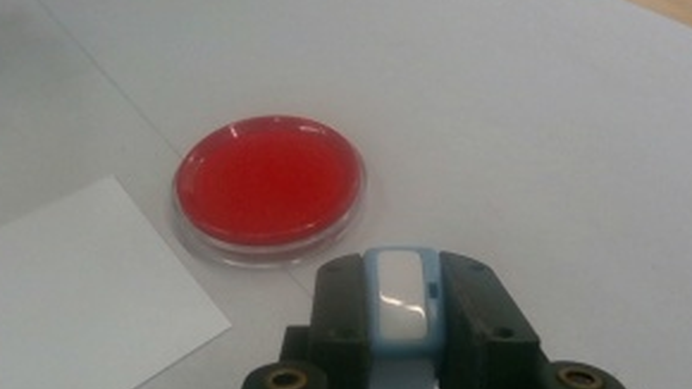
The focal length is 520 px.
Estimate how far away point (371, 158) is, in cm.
24.2
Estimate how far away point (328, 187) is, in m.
0.21
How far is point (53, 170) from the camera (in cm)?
23.9
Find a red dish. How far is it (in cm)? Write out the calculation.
Pixel: (270, 187)
Edges: (175, 189), (363, 189)
Size in the image = 363 - 175 = 188 px
Real size ≈ 7.6 cm
Distance = focal length · real size / size in the image = 520 · 7.6 / 188 = 21.0 cm
